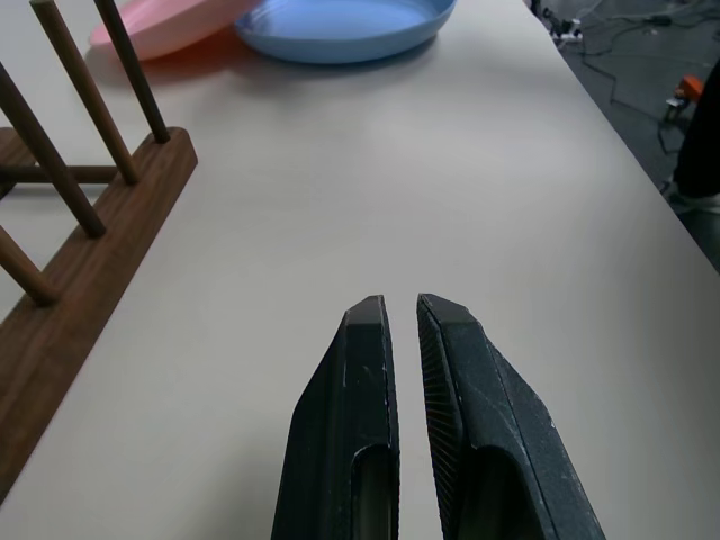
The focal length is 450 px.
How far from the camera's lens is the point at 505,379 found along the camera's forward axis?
69 mm

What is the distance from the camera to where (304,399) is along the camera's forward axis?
68 millimetres

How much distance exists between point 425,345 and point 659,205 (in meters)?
0.206

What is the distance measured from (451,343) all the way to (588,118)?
274 mm

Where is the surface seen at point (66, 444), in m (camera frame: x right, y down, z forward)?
(-0.104, 0.061, 0.153)

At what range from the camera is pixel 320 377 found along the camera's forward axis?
0.071 metres

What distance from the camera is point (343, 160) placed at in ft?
0.864

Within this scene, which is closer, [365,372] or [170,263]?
[365,372]

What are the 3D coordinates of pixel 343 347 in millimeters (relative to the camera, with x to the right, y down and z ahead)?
(-3, 12, 73)

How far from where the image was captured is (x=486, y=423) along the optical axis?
0.062 meters

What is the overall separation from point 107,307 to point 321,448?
0.531 feet

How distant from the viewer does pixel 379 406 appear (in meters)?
0.062

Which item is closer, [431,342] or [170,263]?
[431,342]

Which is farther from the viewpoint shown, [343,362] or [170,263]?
[170,263]

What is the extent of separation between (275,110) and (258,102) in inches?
0.71

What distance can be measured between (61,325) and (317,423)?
14.3cm

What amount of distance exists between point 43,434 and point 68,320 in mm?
42

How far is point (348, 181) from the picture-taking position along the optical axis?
24.8 cm

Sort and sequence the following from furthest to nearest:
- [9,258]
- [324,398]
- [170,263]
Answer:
[170,263]
[9,258]
[324,398]

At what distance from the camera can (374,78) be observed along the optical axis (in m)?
0.331

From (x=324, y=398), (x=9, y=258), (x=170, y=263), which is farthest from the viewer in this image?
(x=170, y=263)

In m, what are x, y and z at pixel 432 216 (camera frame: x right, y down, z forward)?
(0.036, -0.028, 0.225)

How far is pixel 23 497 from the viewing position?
0.468ft
